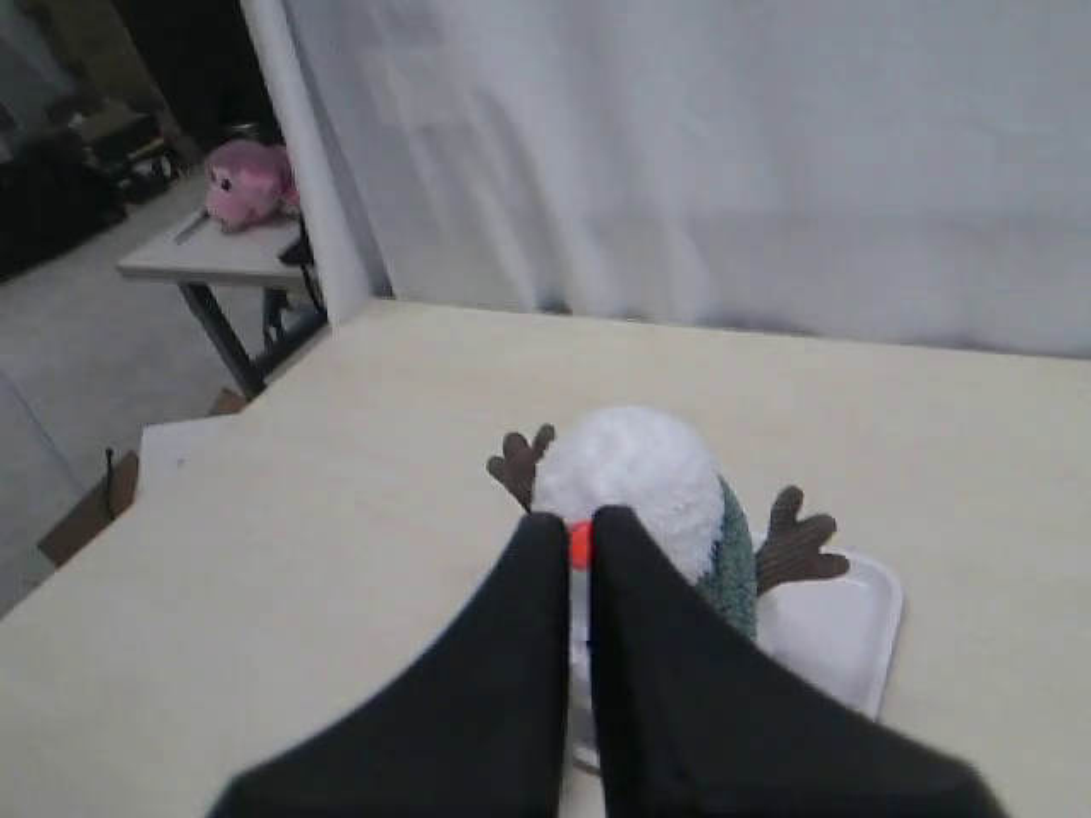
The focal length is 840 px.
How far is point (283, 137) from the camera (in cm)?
85.7
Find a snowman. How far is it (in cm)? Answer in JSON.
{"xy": [641, 478], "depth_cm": 41.1}
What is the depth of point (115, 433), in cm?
237.5
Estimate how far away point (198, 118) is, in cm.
123.6
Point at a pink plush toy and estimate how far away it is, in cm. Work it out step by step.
Pixel: (249, 183)
Edges: (237, 141), (257, 224)
Apparent size = sqrt((257 - 237)**2 + (224 - 141)**2) = 85 px
Physical size ~ 12.3 cm
Distance from the camera = focal length * physical size / apparent size = 840 * 12.3 / 85 = 121.6 cm
